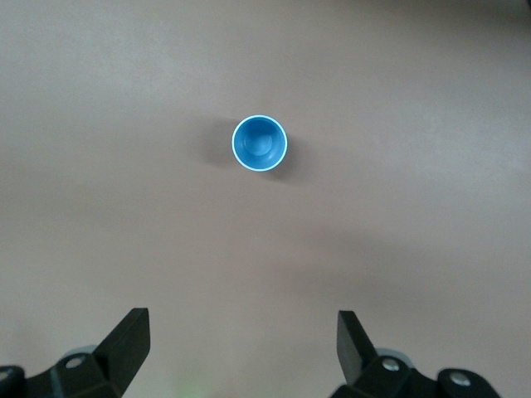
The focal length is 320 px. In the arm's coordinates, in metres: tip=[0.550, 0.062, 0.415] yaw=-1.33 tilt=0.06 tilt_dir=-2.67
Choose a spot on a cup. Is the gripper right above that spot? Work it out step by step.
Cup: pixel (259, 137)
Where the gripper would land: (256, 193)
Gap right in the picture ~ 0.007 m
Gap up in the picture ~ 0.099 m
Picture right, in the arm's axes = (cos(yaw), sin(yaw)) = (cos(-1.33), sin(-1.33)) = (0.238, -0.971)
Picture up, in the arm's axes = (-sin(yaw), cos(yaw)) = (0.971, 0.238)
Move = gap right * picture right + gap up * picture up = 0.007 * (0.238, -0.971) + 0.099 * (0.971, 0.238) = (0.098, 0.017) m
New position = tip + move = (0.550, 0.062) + (0.098, 0.017) = (0.648, 0.079) m
Length of the move = sqrt(0.098**2 + 0.017**2) = 0.099 m
Lined up (within 0.02 m)? 0.099 >= 0.02, so no
